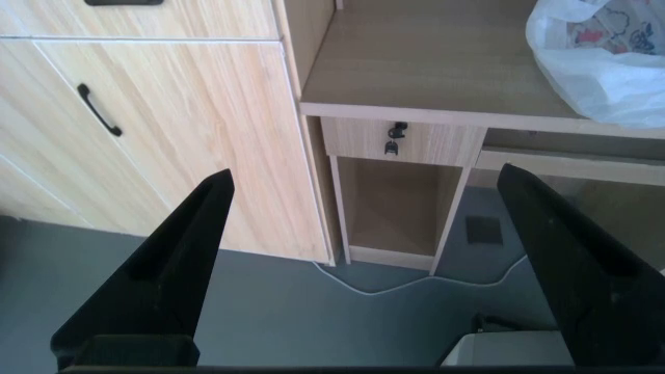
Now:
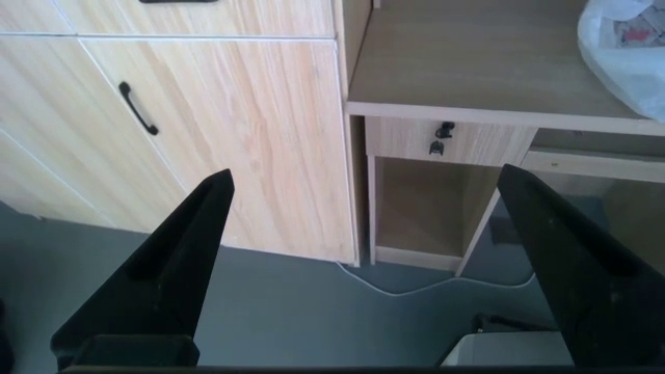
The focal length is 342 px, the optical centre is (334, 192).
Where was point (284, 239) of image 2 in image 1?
[257, 239]
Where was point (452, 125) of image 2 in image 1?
[405, 125]
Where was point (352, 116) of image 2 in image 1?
[308, 117]
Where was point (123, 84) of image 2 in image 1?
[81, 86]
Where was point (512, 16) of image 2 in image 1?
[472, 17]
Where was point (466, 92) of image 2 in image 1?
[417, 93]
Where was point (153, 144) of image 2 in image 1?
[119, 146]
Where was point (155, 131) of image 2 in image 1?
[119, 132]
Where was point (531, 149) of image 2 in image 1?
[483, 148]
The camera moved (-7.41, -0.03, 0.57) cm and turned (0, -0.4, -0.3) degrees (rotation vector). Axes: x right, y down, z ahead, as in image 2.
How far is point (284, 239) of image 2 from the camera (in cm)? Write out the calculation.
In image 1: (257, 239)
Lens distortion: small
Corrected for the turn = (257, 239) rotated by (0, 0.4, 0.3) degrees = (259, 239)
Shift in x = 259 − 284 = -25 px
Pixels from centre = 259 − 334 = -75 px
Depth = (focal length × move right − pixels from centre × move ahead) / shift = (342 × (-7.41) − (-75) × 0.57) / (-25) = (-2534.22 − (-42.75)) / (-25) = -2491.47 / (-25) = 99.7 cm
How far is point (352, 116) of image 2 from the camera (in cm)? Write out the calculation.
In image 1: (308, 117)
Lens distortion: small
Corrected for the turn = (308, 117) rotated by (0, 0.4, 0.3) degrees = (311, 117)
Shift in x = 311 − 352 = -41 px
Pixels from centre = 311 − 334 = -23 px
Depth = (focal length × move right − pixels from centre × move ahead) / shift = (342 × (-7.41) − (-23) × 0.57) / (-41) = (-2534.22 − (-13.11)) / (-41) = -2521.11 / (-41) = 61.5 cm
